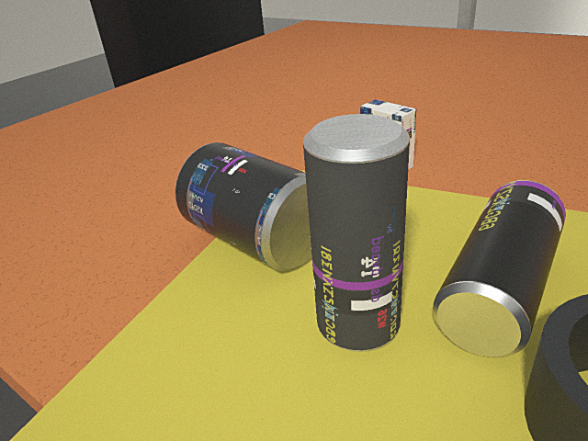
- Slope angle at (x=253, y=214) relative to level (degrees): 57
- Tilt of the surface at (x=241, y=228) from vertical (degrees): 12
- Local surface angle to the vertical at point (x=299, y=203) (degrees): 0
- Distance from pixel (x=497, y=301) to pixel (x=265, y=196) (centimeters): 15.8
